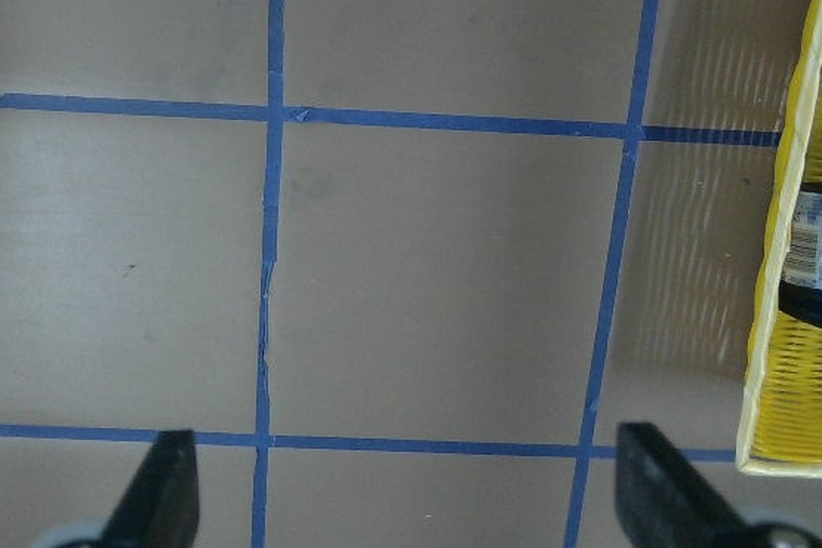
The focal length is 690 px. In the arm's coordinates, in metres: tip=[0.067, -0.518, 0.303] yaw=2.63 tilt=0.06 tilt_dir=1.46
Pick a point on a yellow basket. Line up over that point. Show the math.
Yellow basket: pixel (781, 422)
Spot straight below the gripper: (359, 204)
Gap right in the picture ≈ 0.291 m
Gap up in the picture ≈ -0.160 m
Picture right, in the arm's axes = (cos(yaw), sin(yaw)) = (cos(2.63), sin(2.63)) = (-0.872, 0.490)
Picture up, in the arm's axes = (-sin(yaw), cos(yaw)) = (-0.490, -0.872)
Move = gap right × picture right + gap up × picture up = 0.291 × (-0.872, 0.490) + (-0.160) × (-0.490, -0.872) = (-0.175, 0.282) m
New position = tip + move = (0.067, -0.518) + (-0.175, 0.282) = (-0.108, -0.236) m
Length of the move = √((-0.175)² + 0.282²) = 0.332 m
Lined up to begin with (within 0.02 m)? 0.332 ≥ 0.02, so no
